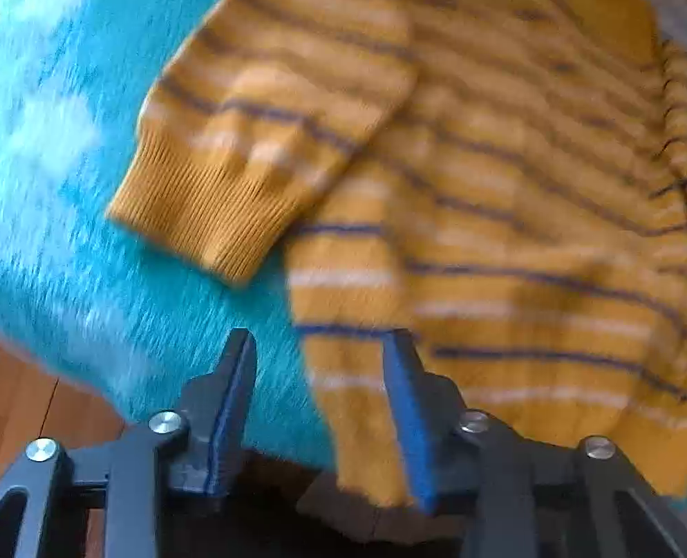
- What's the straight distance from the point at 190,140 over to the big fluffy blue blanket @ 1,98?
(A) 5.8 centimetres
(B) 12.3 centimetres
(C) 2.8 centimetres
(D) 1.3 centimetres
- (B) 12.3 centimetres
- Quick one: depth of the big fluffy blue blanket @ 1,98?
(A) 16.3 centimetres
(B) 7.8 centimetres
- (A) 16.3 centimetres
- Compare the point at 414,432 with the point at 353,146: which one is closer to the camera?
(A) the point at 353,146
(B) the point at 414,432
- (B) the point at 414,432
- How far do you reckon the point at 639,383 is from the point at 353,146?
(A) 23.3 centimetres
(B) 10.8 centimetres
(C) 2.3 centimetres
(D) 5.0 centimetres
- (A) 23.3 centimetres
- depth of the point at 160,279
(A) 46.1 centimetres
(B) 17.4 centimetres
(C) 28.3 centimetres
- (B) 17.4 centimetres
- Estimate the camera's range to the point at 321,341.
(A) 18.4 centimetres
(B) 34.0 centimetres
- (A) 18.4 centimetres
- Q: distance between the point at 133,99 and the point at 321,341?
(A) 9.0 centimetres
(B) 15.4 centimetres
- (B) 15.4 centimetres
